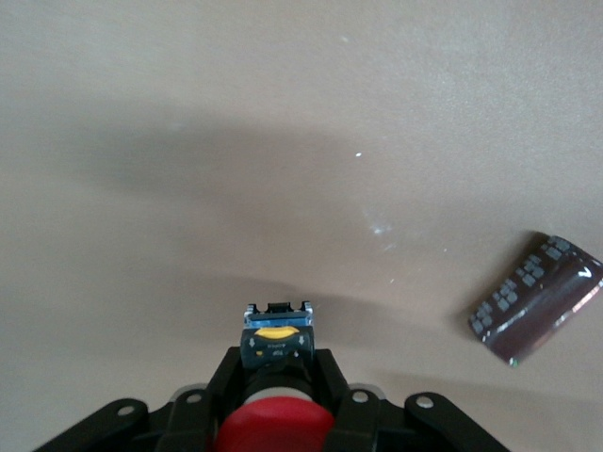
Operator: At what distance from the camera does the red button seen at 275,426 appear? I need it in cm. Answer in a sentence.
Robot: The estimated depth of the red button seen at 275,426 from the camera is 10.3 centimeters.
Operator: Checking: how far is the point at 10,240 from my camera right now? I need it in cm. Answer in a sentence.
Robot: The point at 10,240 lies at roughly 19.6 centimeters from the camera.
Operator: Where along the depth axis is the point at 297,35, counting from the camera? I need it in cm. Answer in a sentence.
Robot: The distance from the camera to the point at 297,35 is 16.0 centimeters.
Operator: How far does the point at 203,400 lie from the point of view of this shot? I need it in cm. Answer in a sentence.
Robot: From where the picture was taken, the point at 203,400 is about 11.4 centimeters away.
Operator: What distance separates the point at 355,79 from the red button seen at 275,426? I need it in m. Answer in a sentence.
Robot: distance from the point at 355,79 to the red button seen at 275,426 is roughly 0.141 meters
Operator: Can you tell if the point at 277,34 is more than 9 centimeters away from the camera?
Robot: Yes.
